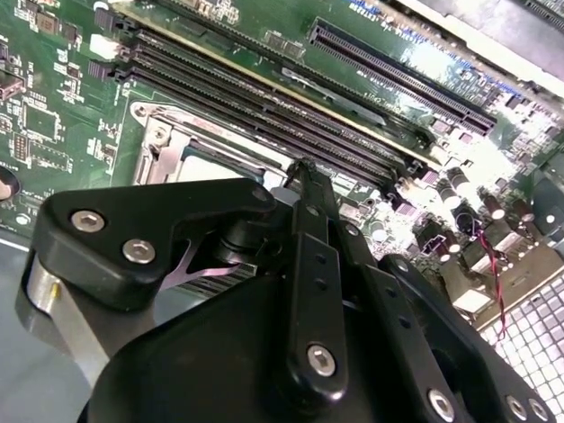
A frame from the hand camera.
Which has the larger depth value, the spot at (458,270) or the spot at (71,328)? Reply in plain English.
Comparing how far the spot at (458,270) and the spot at (71,328) are from the camera, the farther is the spot at (458,270).

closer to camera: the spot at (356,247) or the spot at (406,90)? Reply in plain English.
Comparing the spot at (356,247) and the spot at (406,90), the smaller distance from the camera belongs to the spot at (356,247).

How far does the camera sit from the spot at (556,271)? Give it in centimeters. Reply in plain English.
The range from the camera to the spot at (556,271) is 17cm.

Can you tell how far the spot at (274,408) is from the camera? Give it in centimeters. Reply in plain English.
The spot at (274,408) sits 6cm from the camera.

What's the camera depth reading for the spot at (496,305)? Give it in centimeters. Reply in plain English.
Looking through the camera, the spot at (496,305) is about 19cm away.

